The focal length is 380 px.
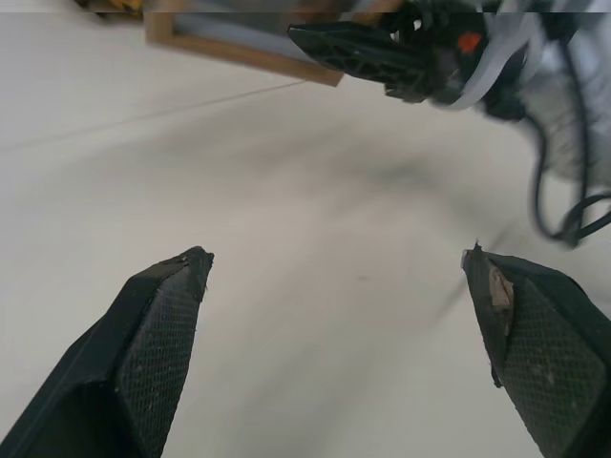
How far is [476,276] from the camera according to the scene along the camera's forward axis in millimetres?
96

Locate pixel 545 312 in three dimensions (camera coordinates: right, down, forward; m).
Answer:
(0.044, 0.015, 0.069)

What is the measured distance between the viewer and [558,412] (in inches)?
2.48

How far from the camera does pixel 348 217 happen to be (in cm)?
27.9

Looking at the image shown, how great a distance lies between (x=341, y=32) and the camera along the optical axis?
0.184 metres

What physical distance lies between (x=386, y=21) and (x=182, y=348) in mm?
187

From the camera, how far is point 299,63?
209mm

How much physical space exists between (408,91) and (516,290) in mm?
157

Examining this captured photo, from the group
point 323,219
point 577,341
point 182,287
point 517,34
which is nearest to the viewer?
point 577,341

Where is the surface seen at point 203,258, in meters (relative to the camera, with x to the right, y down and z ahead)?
(-0.028, 0.008, 0.105)

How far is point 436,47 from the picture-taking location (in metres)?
0.190

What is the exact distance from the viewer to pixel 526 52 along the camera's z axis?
7.59 inches

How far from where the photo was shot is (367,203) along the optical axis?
0.969 ft

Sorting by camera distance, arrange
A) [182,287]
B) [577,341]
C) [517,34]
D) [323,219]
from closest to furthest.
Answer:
[577,341] < [182,287] < [517,34] < [323,219]

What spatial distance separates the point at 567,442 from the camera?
62mm

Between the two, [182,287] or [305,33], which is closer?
[182,287]

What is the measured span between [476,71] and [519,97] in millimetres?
45

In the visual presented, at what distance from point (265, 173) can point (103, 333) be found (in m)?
0.231

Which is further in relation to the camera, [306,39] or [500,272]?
[306,39]

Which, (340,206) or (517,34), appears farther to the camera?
(340,206)

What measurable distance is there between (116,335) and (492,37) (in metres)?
0.203

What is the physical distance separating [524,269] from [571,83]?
0.604 ft

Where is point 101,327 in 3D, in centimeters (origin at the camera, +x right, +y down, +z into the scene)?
(-3.5, 1.7, 6.5)
